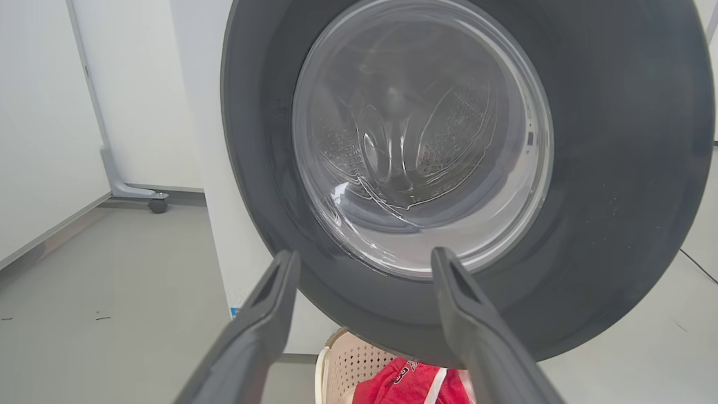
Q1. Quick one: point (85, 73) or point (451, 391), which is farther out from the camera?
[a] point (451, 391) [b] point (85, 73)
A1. [b]

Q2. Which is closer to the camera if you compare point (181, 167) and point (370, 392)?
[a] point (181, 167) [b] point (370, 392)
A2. [b]

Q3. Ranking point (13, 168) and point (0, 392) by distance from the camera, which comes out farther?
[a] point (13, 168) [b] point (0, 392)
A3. [a]

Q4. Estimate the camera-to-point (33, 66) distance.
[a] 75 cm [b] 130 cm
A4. [a]

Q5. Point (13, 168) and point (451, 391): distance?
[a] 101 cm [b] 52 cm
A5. [a]

